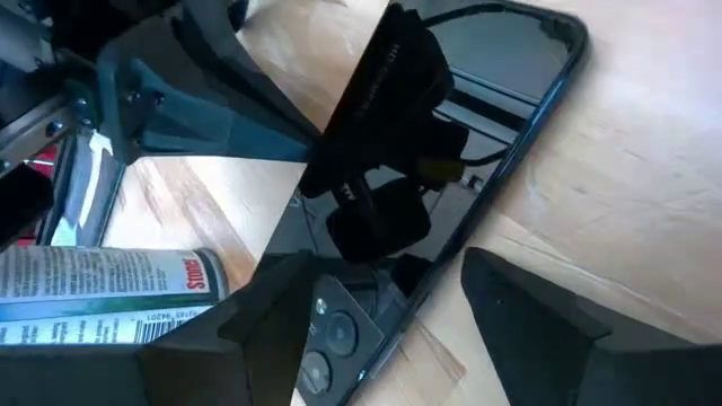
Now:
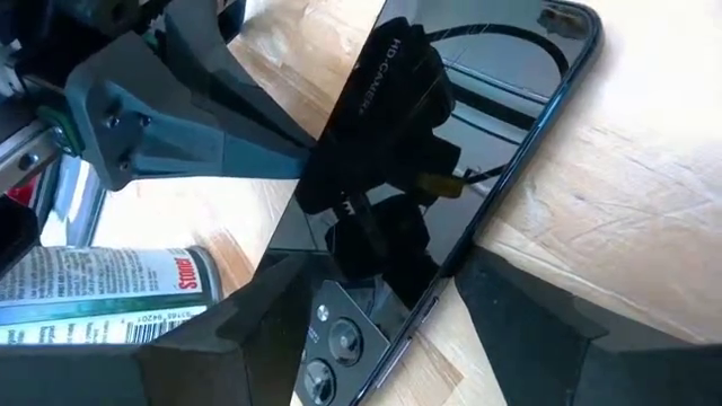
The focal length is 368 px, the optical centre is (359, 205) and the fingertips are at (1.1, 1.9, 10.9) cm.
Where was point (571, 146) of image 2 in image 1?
[570, 140]
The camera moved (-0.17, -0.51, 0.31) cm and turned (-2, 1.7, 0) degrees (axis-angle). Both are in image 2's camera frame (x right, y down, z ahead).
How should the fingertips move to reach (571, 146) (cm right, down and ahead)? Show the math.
In image 1: (570, 140)
Lens distortion: small
Without the rotation = (570, 140) rotated by (2, -1.7, 0) degrees = (557, 128)
Shift in y = 128 - 146 = -18 px
Pixels from centre = 128 - 205 = -77 px
Depth = (focal length * move down - pixels from centre * move ahead) / shift = (368 * (-0.51) - (-77) * 0.31) / (-18) = (-187.68 - (-23.87)) / (-18) = -163.81 / (-18) = 9.1 cm
Right of the camera = (x - centre x) * depth / focal length = (571 - 359) * 9.1 / 368 = 5.2 cm
Down from the camera = (y - centre y) * depth / focal length = (146 - 205) * 9.1 / 368 = -1.5 cm
Offset = (right, down, depth) - fingertips = (5.2, -1.5, 9.1) - (1.1, 1.9, 10.9) = (4.1, -3.4, -1.8) cm
Would the fingertips close on that exact spot? no
